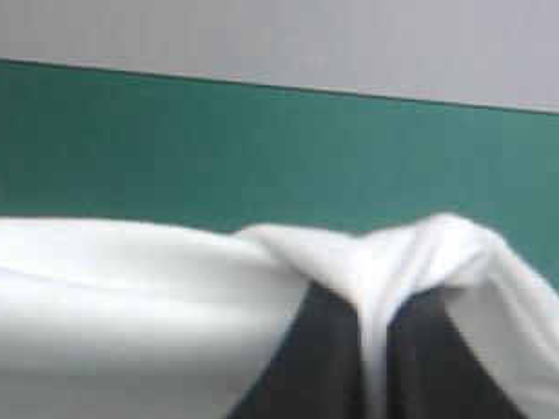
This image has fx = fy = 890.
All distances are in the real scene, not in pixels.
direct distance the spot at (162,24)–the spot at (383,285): 55.9 centimetres
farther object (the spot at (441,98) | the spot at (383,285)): The spot at (441,98)
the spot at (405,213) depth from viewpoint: 57.2 centimetres
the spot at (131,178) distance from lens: 59.1 centimetres
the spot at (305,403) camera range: 8.8 centimetres
